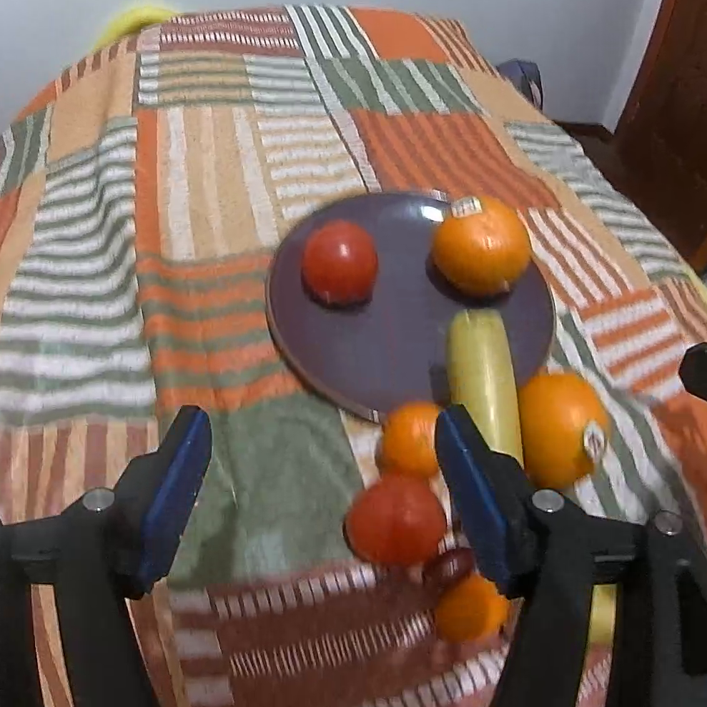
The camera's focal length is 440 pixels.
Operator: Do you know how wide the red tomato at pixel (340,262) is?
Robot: 4.7 cm
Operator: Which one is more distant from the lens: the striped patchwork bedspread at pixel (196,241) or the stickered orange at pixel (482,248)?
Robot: The striped patchwork bedspread
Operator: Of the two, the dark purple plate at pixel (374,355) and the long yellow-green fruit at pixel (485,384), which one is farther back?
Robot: The dark purple plate
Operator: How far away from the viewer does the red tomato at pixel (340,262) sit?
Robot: 26.0 cm
